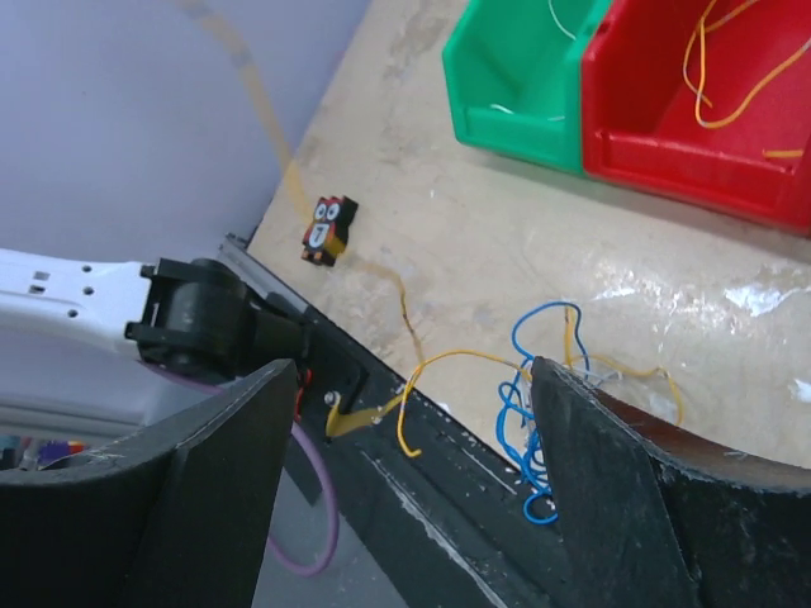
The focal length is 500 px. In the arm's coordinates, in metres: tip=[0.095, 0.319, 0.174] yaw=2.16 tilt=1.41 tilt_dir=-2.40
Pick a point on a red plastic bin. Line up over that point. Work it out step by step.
Red plastic bin: pixel (646, 142)
Spot straight below the gripper: (630, 450)
Error right in the image ≈ 0.056 m
Error up in the image ≈ 0.138 m
Image right, in the arm's axes = (cos(yaw), sin(yaw)) = (cos(2.16), sin(2.16)) = (-0.556, 0.831)
Image up, in the arm's axes = (-sin(yaw), cos(yaw)) = (-0.831, -0.556)
Move = error right × image right + error up × image up = 0.056 × (-0.556, 0.831) + 0.138 × (-0.831, -0.556) = (-0.146, -0.030) m
Goal = tip + move = (0.095, 0.319) + (-0.146, -0.030) = (-0.051, 0.289) m
Distance to move = √((-0.146)² + (-0.030)²) = 0.149 m
Already lined up (within 0.02 m)? 0.149 ≥ 0.02, so no
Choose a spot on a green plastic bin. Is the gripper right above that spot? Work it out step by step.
Green plastic bin: pixel (511, 62)
Spot straight below the gripper: (630, 450)
Error right in the image ≈ -0.016 m
Error up in the image ≈ 0.275 m
Image right, in the arm's axes = (cos(yaw), sin(yaw)) = (cos(2.16), sin(2.16)) = (-0.556, 0.831)
Image up, in the arm's axes = (-sin(yaw), cos(yaw)) = (-0.831, -0.556)
Move = error right × image right + error up × image up = -0.016 × (-0.556, 0.831) + 0.275 × (-0.831, -0.556) = (-0.220, -0.166) m
Goal = tip + move = (0.095, 0.319) + (-0.220, -0.166) = (-0.125, 0.153) m
Distance to move = √((-0.220)² + (-0.166)²) = 0.276 m
Lined up (within 0.02 m)? 0.276 ≥ 0.02, so no
